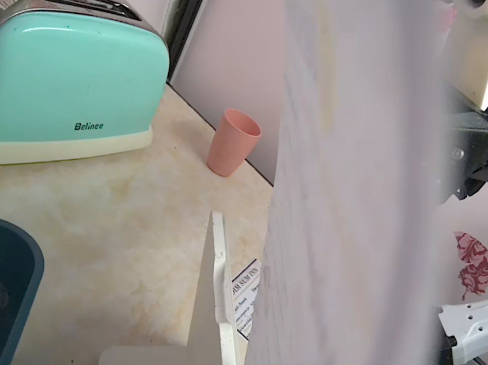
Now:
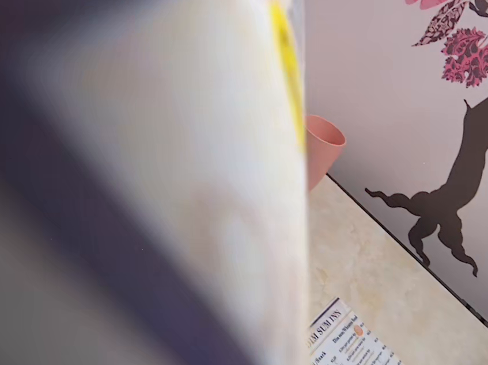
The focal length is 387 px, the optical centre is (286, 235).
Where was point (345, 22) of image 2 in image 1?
[260, 28]
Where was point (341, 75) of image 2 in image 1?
[256, 73]
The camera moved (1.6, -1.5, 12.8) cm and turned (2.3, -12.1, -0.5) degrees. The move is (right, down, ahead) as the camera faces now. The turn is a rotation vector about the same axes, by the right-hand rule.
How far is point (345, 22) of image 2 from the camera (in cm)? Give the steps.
Same point in image 1: (260, 28)
Lens distortion: small, but non-square pixels can throw off triangulation
Estimated depth ≈ 71.2 cm
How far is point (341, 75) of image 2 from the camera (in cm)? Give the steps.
Same point in image 1: (256, 73)
Lens distortion: small, but non-square pixels can throw off triangulation
Estimated depth ≈ 74.6 cm
